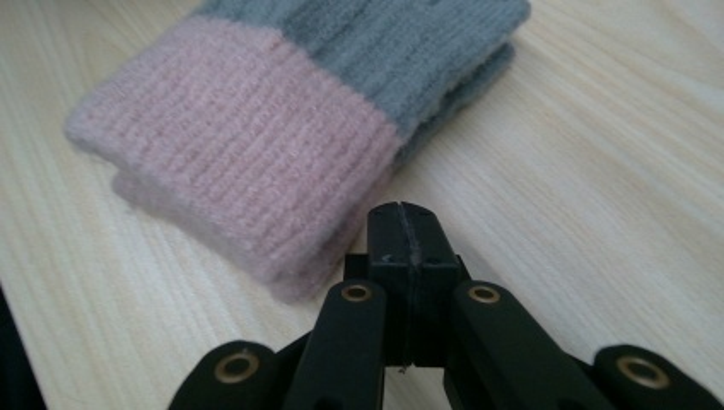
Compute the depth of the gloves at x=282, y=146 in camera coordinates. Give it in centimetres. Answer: That's 9.9 centimetres.
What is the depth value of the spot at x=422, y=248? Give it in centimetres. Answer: 8.0 centimetres or so.
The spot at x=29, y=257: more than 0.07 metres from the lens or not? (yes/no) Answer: Yes.
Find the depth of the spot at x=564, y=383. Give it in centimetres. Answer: It's about 4.9 centimetres away.
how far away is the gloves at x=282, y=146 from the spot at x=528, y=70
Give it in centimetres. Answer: It's about 9.6 centimetres.
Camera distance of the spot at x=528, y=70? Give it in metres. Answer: It's 0.135 metres away.
